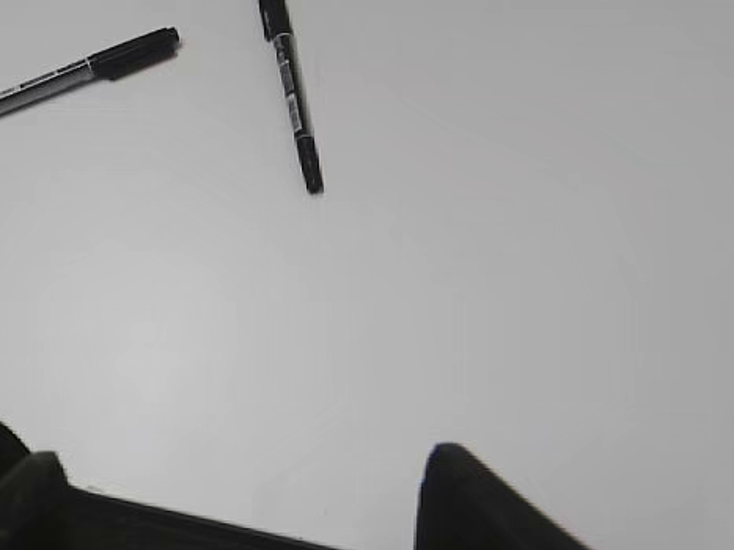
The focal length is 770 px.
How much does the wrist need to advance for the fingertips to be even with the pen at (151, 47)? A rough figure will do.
33 centimeters
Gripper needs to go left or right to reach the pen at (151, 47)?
Left
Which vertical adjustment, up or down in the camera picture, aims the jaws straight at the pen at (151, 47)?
Up
